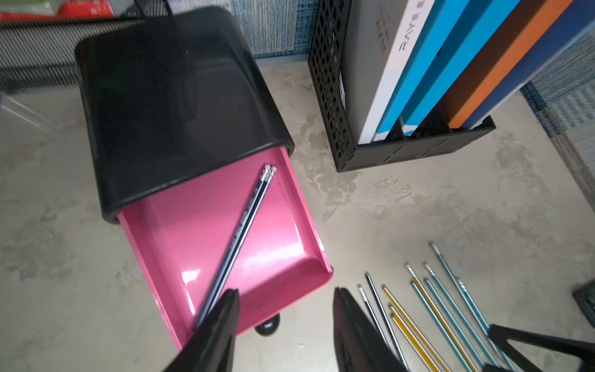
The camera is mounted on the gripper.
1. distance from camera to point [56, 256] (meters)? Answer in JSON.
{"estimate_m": 0.320}
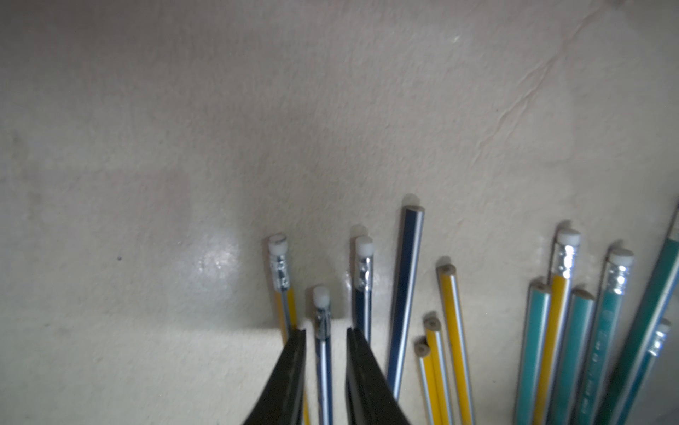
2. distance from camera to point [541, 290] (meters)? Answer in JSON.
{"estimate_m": 0.107}
